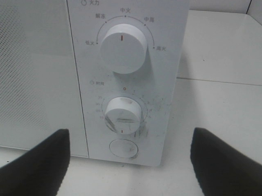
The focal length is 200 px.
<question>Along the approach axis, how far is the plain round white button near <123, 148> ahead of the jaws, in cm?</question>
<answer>10.6 centimetres</answer>
